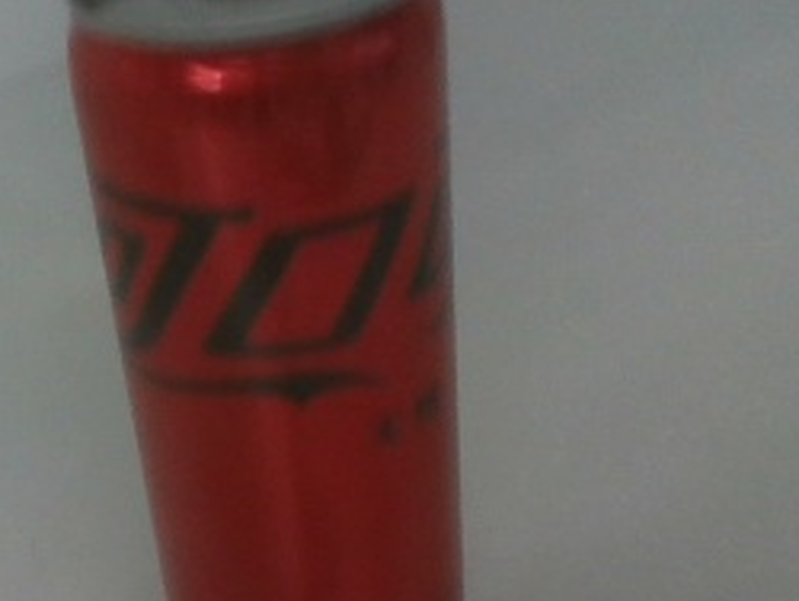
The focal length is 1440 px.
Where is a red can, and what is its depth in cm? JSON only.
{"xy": [257, 43], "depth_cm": 18.8}
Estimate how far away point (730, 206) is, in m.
0.429
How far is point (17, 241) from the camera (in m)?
0.480
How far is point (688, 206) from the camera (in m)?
0.432
